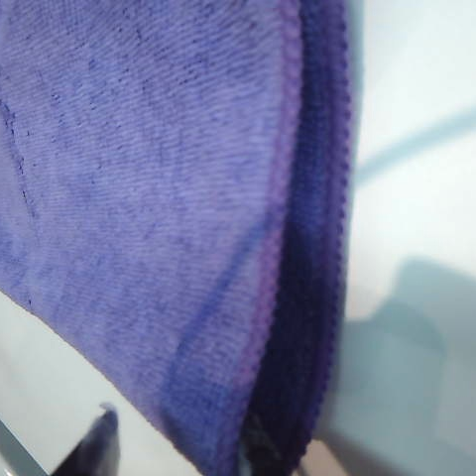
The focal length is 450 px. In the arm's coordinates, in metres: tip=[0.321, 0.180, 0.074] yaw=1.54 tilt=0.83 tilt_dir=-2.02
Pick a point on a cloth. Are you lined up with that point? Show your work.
Cloth: pixel (130, 163)
Spot straight below the gripper: (246, 376)
Error right in the image ≈ -0.056 m
Error up in the image ≈ 0.047 m
Image right, in the arm's axes = (cos(yaw), sin(yaw)) = (cos(1.54), sin(1.54)) = (0.031, 1.000)
Image up, in the arm's axes = (-sin(yaw), cos(yaw)) = (-1.000, 0.031)
Move = error right × image right + error up × image up = -0.056 × (0.031, 1.000) + 0.047 × (-1.000, 0.031) = (-0.049, -0.055) m
Goal = tip + move = (0.321, 0.180) + (-0.049, -0.055) = (0.272, 0.125) m
Distance to move = √((-0.049)² + (-0.055)²) = 0.074 m
Lined up (within 0.02 m)? 0.074 ≥ 0.02, so no
